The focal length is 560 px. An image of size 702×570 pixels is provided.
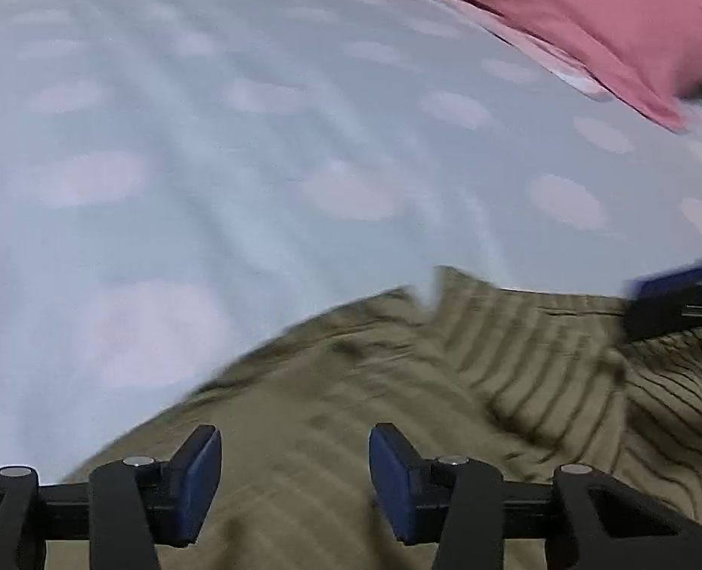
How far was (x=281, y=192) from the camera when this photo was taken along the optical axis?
0.363 metres

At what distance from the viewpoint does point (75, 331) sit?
251 millimetres

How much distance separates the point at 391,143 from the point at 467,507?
0.380 metres

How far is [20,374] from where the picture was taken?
0.226 m

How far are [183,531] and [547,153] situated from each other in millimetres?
467

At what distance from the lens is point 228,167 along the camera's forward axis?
1.231 feet

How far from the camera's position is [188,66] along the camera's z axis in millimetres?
497

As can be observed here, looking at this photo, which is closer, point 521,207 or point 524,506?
point 524,506

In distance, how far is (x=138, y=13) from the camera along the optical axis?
61.0 centimetres

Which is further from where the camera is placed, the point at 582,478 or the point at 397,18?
the point at 397,18

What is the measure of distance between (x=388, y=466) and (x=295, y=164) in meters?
0.306

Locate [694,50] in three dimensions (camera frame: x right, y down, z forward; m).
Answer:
(0.512, -0.347, 0.672)

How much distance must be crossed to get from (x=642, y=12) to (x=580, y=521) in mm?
809

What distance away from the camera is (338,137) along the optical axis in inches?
16.88

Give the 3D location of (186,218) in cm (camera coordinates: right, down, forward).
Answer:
(-9.8, -4.0, 32.7)

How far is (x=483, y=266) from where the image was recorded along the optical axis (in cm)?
34.1

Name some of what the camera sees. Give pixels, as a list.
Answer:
- olive striped garment (561,404)

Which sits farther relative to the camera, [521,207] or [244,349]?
[521,207]
